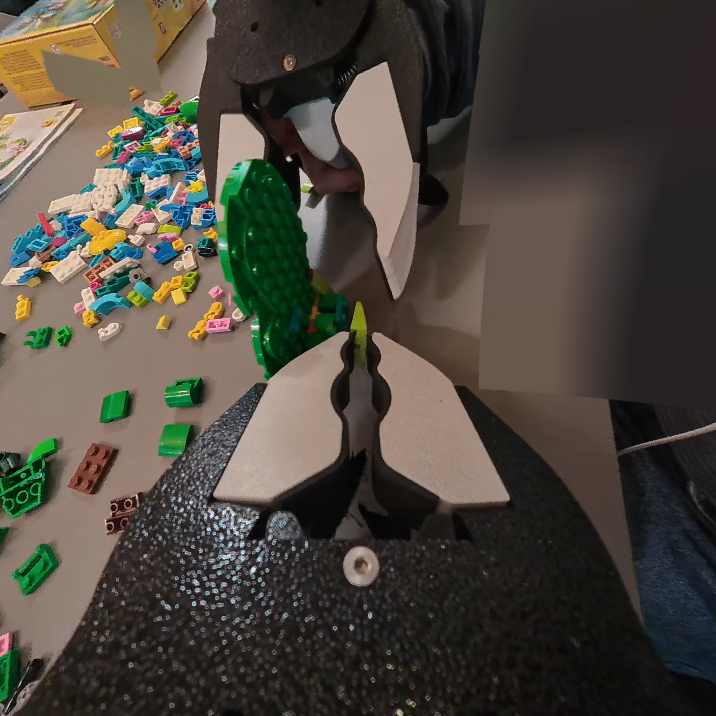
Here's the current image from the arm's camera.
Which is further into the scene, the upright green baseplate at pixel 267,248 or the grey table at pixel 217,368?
grey table
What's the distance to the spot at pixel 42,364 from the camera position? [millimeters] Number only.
210
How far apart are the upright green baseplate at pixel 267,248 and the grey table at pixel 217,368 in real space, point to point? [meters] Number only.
0.100
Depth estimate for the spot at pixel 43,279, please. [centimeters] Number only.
25.2
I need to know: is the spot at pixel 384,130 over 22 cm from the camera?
no
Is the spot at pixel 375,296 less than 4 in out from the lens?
no
